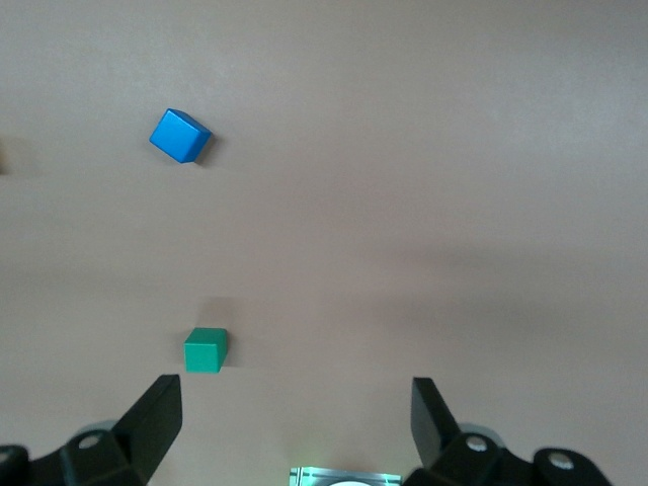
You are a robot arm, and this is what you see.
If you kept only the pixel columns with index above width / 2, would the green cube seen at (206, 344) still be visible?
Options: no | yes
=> no
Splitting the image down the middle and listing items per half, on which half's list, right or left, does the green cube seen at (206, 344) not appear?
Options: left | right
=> right
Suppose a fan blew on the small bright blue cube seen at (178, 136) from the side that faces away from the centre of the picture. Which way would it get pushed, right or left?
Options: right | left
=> right
